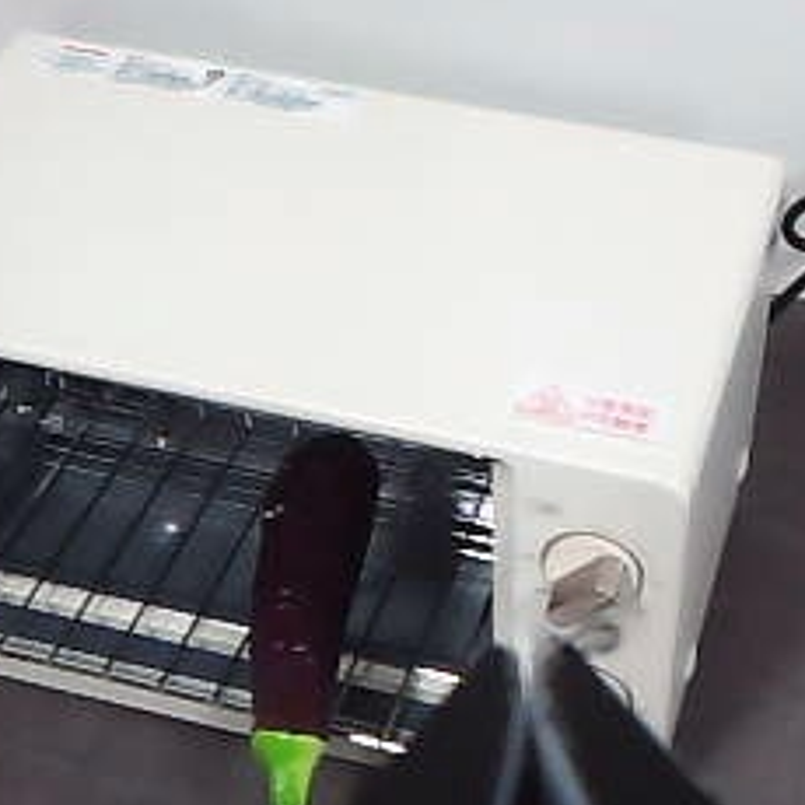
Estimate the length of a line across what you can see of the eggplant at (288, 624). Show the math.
Physical span ≈ 3.6 cm
Edge pixels: (252, 620), (346, 632)
Apparent span = sqrt((346 - 252)^2 + (632 - 620)^2) = 95 px
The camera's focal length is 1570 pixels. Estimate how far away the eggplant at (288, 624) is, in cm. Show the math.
Depth = focal length * physical span / apparent span = 1570 * 3.6 / 95 = 59.5 cm
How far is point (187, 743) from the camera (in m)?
0.69
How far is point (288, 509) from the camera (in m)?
0.63
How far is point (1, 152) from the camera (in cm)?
66.7
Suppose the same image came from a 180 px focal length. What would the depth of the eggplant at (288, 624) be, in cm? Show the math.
Depth = focal length * physical span / apparent span = 180 * 3.6 / 95 = 6.8 cm
